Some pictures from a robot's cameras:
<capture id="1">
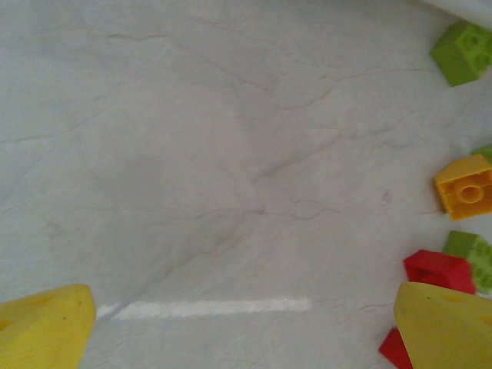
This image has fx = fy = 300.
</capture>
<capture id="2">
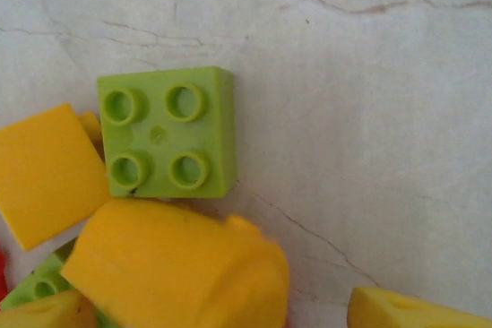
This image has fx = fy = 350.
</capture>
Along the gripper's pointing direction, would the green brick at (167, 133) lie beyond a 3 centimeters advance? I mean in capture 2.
no
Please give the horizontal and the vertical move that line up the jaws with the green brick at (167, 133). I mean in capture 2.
Move the gripper 1.3 centimeters to the left and 4.3 centimeters up.
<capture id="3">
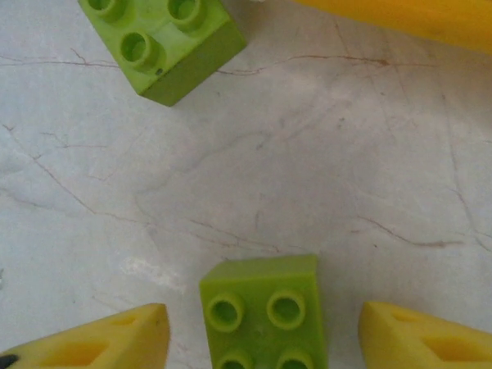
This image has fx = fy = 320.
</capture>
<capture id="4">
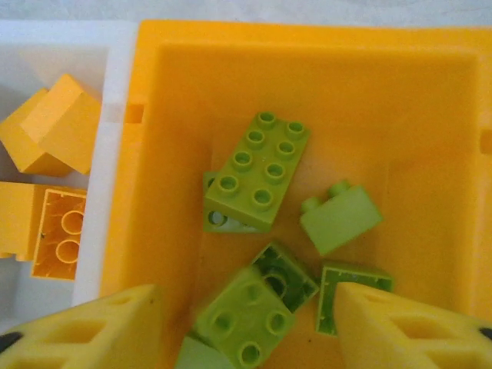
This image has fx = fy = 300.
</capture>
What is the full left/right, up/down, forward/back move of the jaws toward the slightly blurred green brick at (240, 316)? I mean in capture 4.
0.3 centimeters to the left, 3.2 centimeters down and 2.1 centimeters forward in the gripper frame.
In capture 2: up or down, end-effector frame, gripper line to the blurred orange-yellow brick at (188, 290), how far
2.0 centimeters up relative to the gripper axis.
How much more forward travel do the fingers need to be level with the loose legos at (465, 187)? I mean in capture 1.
The loose legos at (465, 187) is 10.9 centimeters ahead.
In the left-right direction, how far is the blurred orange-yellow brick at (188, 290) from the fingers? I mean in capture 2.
I'd say 0.7 centimeters to the left.
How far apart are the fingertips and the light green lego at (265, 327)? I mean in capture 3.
Estimated at 0.9 centimeters.
